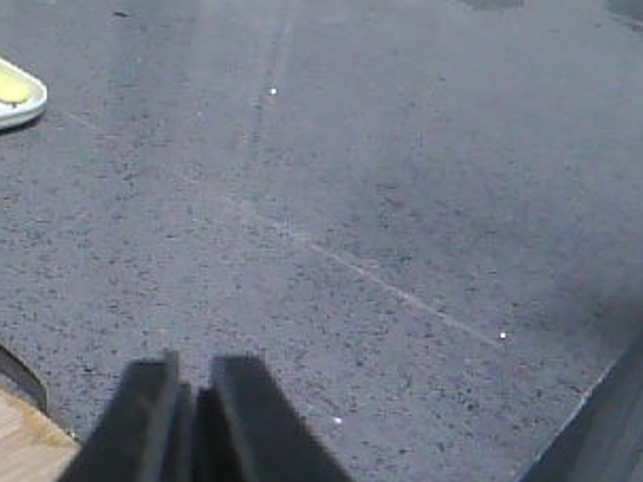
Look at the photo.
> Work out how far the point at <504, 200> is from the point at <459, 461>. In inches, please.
10.1 in.
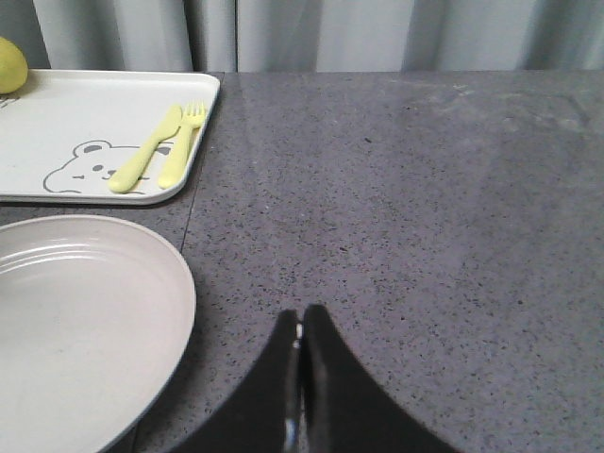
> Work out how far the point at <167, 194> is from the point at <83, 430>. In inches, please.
8.0 in.
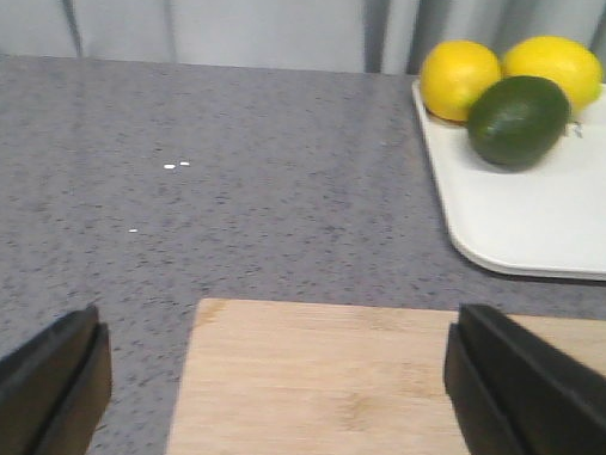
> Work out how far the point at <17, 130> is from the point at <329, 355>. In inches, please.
12.7 in.
